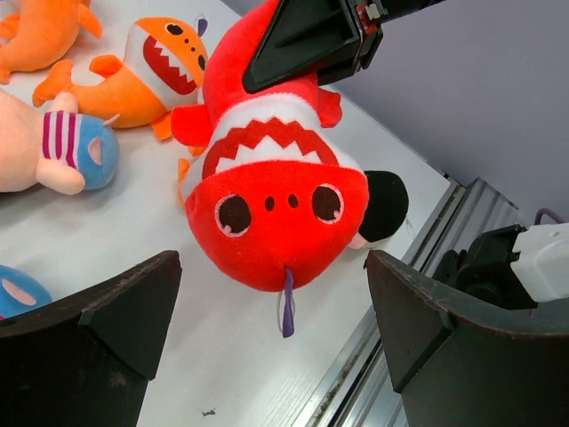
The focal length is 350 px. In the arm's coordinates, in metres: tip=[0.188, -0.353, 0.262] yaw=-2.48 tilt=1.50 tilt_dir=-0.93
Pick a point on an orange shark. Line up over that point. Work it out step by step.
Orange shark: pixel (158, 77)
Where the gripper would land: (207, 373)
Error right in the picture ≈ -0.113 m
Error up in the picture ≈ 0.326 m
Picture right, in the arm's axes = (cos(yaw), sin(yaw)) = (cos(-2.48), sin(-2.48)) = (-0.789, -0.614)
Picture up, in the arm's axes = (-sin(yaw), cos(yaw)) = (0.614, -0.789)
Move = error right * picture right + error up * picture up = -0.113 * (-0.789, -0.614) + 0.326 * (0.614, -0.789) = (0.289, -0.188) m
Goal = tip + move = (0.188, -0.353) + (0.289, -0.188) = (0.477, -0.541) m
Distance to move = sqrt(0.289^2 + (-0.188)^2) = 0.345 m
Lined up already (within 0.02 m)? 0.345 >= 0.02, so no
